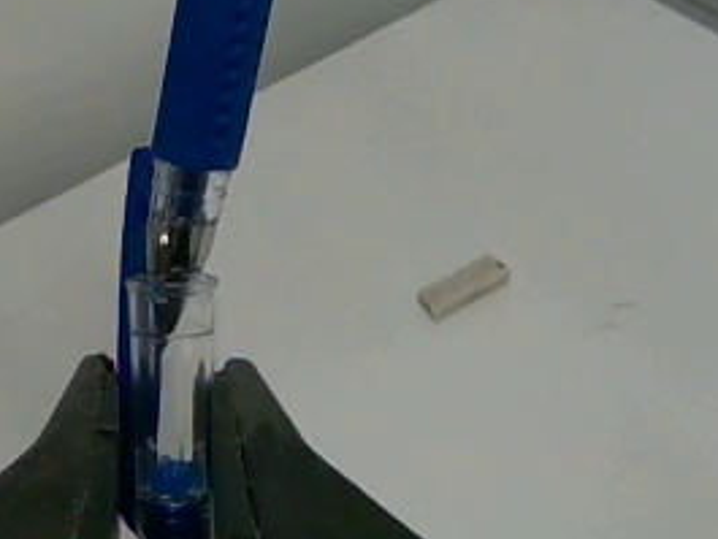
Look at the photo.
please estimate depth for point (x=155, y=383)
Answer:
Looks like 12.6cm.
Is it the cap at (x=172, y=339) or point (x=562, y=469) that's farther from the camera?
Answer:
point (x=562, y=469)
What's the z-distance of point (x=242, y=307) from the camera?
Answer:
The depth is 69.8cm.
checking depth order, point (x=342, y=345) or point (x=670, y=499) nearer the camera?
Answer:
Point (x=670, y=499) is closer to the camera.
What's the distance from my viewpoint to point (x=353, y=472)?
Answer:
About 60.0cm from the camera.
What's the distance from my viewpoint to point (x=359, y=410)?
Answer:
Roughly 62.8cm from the viewpoint.
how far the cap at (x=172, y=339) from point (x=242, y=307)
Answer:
roughly 57.7cm
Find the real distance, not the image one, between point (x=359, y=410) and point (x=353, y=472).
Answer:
That's roughly 4.1cm.
